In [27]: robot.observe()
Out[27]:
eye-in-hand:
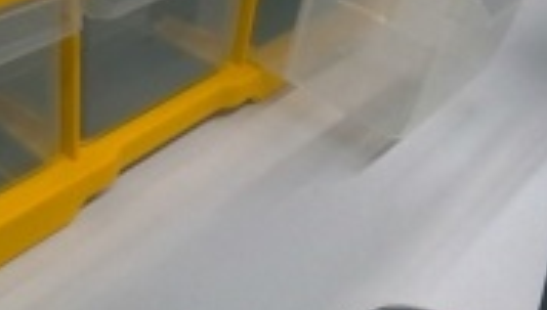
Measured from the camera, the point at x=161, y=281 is 0.27 metres away.
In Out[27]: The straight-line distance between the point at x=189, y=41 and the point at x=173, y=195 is 0.07 metres.
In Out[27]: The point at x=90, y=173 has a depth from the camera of 0.28 metres.
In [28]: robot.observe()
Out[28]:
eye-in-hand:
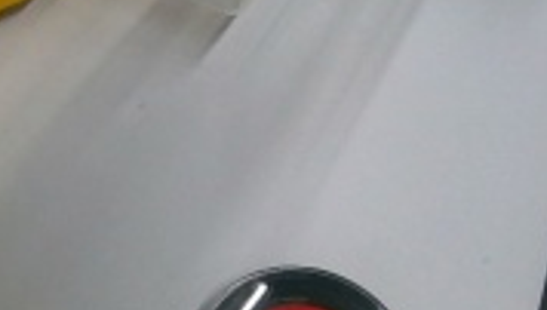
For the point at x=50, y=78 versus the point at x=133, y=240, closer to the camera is the point at x=133, y=240.
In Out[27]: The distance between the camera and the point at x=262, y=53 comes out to 0.36 metres.
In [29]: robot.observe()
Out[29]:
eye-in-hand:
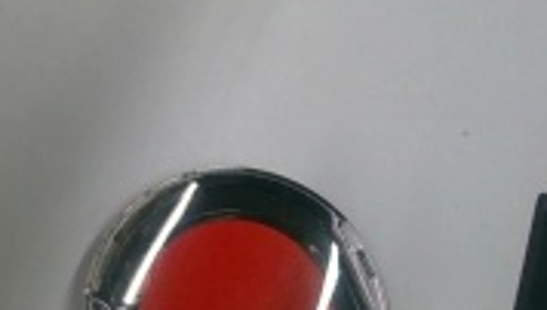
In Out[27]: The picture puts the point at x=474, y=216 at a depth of 0.35 metres.
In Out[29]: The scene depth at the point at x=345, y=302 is 0.14 metres.
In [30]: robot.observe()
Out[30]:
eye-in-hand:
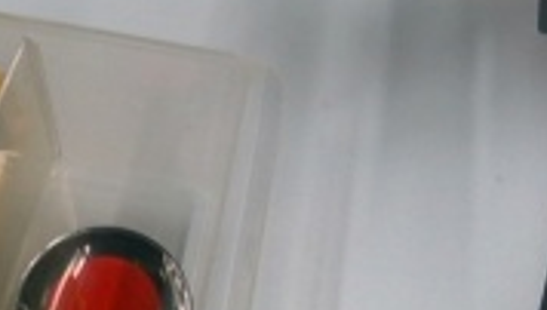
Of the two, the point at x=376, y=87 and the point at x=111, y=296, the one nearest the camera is the point at x=111, y=296.
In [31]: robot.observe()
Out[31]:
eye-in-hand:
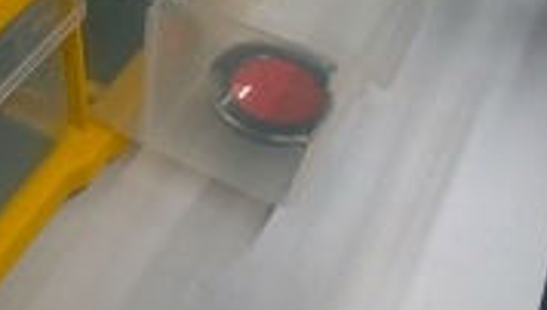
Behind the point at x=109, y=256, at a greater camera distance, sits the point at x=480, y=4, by 0.16 metres.
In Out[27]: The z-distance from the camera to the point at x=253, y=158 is 0.35 metres.
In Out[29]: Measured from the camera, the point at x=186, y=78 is 0.17 metres away.
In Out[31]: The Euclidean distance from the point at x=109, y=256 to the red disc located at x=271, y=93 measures 0.10 metres.
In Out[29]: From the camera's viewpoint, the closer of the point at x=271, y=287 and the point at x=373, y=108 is the point at x=271, y=287.
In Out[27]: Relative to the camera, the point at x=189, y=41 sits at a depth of 0.32 metres.
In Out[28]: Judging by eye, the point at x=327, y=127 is 0.25 metres from the camera.
